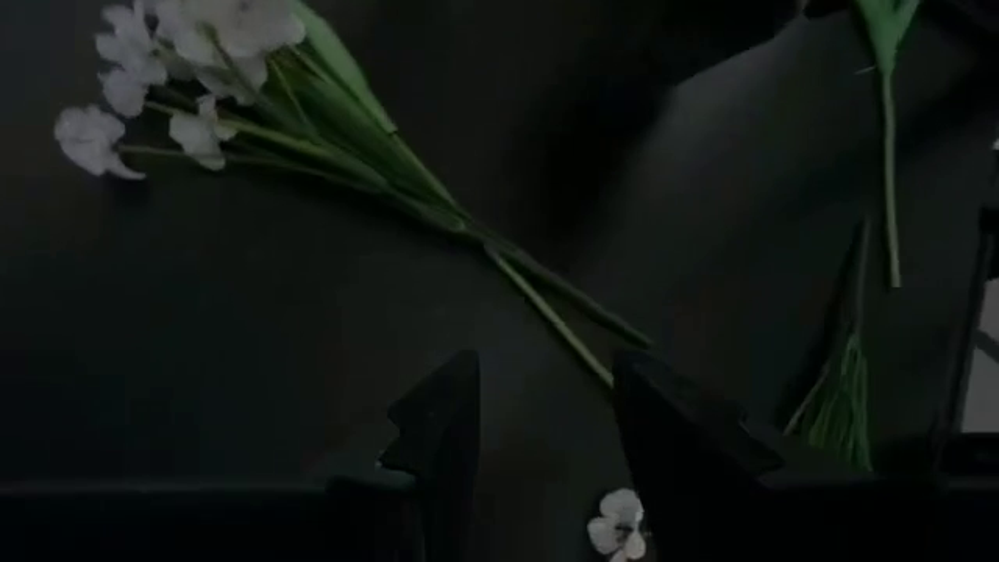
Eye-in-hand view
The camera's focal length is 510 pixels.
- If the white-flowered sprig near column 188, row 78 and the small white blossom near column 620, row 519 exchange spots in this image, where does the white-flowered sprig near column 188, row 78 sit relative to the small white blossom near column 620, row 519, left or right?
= right
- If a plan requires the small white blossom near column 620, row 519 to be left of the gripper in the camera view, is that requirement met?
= no
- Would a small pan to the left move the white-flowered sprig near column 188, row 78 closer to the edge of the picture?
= no
